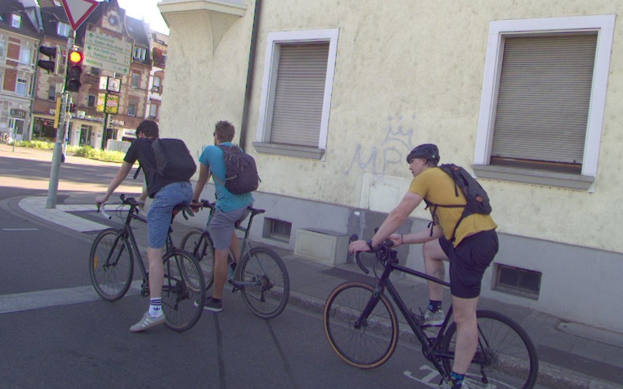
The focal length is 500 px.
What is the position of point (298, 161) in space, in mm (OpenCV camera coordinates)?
(-200, -537, 8461)

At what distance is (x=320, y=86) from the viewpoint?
332 inches

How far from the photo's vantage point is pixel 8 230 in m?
8.07

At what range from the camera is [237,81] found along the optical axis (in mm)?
9323

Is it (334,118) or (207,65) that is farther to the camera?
(207,65)

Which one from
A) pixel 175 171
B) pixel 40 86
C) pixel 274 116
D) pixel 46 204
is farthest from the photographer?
pixel 40 86

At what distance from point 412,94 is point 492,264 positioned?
4297 mm

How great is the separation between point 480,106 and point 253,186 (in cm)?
345

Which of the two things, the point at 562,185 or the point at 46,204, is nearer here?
the point at 562,185

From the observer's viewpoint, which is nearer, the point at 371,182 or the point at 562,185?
the point at 562,185

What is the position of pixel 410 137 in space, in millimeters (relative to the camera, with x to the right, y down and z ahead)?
(1460, -808, 7222)

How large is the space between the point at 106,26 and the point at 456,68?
208ft

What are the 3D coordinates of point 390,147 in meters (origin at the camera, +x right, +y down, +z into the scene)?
(1.21, -0.67, 7.45)

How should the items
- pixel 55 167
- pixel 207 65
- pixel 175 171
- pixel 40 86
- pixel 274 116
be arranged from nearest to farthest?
1. pixel 175 171
2. pixel 274 116
3. pixel 207 65
4. pixel 55 167
5. pixel 40 86

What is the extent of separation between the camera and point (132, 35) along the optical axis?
6755 cm

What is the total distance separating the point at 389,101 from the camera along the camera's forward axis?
7.45m

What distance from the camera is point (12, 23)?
5454cm

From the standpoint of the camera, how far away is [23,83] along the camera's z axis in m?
56.3

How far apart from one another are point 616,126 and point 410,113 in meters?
2.72

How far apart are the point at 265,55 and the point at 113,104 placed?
28700 millimetres

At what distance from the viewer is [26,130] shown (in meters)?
56.9

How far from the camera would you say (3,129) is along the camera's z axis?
55.1 m

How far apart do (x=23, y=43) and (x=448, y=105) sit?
198 ft
